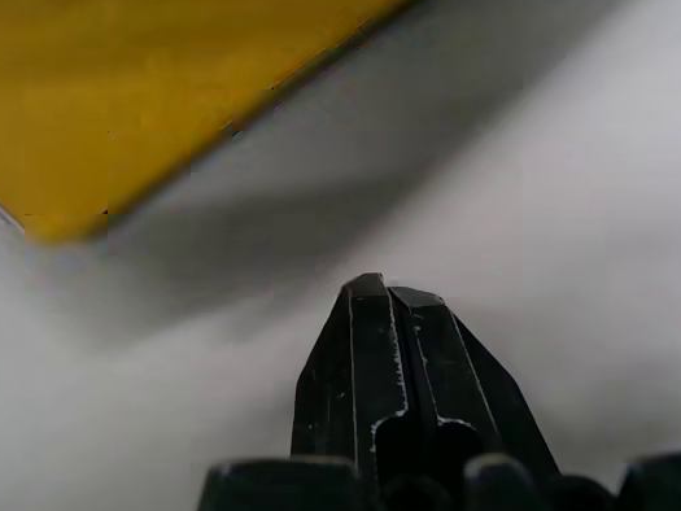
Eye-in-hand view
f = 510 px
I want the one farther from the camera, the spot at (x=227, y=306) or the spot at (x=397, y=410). the spot at (x=227, y=306)
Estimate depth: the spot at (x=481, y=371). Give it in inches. around 2.8 inches
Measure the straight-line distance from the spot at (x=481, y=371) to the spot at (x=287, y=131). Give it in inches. around 2.8 inches
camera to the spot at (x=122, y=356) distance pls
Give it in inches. around 3.9 inches
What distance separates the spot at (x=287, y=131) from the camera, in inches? around 4.6 inches
